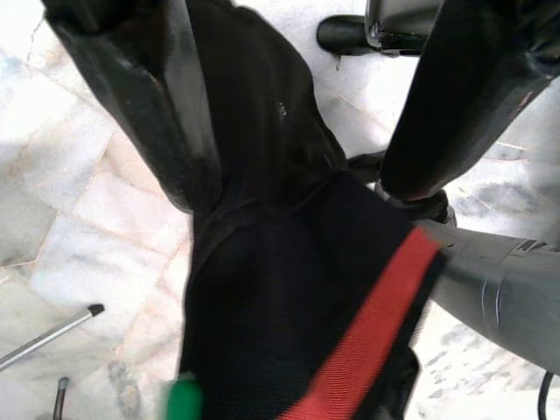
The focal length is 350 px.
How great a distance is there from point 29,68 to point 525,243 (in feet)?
2.83

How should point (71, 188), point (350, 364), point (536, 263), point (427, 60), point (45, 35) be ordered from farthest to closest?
point (71, 188) → point (45, 35) → point (536, 263) → point (350, 364) → point (427, 60)

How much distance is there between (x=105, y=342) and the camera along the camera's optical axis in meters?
0.96

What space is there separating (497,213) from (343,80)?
0.52 m

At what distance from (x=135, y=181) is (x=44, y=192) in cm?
20.7

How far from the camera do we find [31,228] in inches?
32.02

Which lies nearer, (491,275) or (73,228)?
(491,275)

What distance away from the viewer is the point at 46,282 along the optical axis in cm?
87.2

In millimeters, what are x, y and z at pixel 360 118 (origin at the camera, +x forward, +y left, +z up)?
(736, -168, 204)

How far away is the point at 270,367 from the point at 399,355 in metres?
0.06

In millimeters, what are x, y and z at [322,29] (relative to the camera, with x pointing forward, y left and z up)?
(656, -80, 351)

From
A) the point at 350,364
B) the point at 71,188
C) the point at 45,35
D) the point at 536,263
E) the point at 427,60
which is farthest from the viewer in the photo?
the point at 71,188

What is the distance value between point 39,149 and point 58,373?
2.164 feet

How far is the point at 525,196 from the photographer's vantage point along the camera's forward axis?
855 millimetres

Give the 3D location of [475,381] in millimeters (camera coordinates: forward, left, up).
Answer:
(1036, -585, -496)

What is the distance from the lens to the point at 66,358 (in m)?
0.98

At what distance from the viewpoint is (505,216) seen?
0.88 m

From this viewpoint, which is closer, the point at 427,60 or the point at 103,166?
the point at 427,60

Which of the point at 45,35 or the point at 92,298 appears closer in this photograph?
the point at 45,35

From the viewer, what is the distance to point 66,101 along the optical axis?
71.2cm

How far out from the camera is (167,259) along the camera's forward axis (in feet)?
2.86

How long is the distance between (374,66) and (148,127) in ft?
2.40

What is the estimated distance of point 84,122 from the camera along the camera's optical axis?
73.0 centimetres
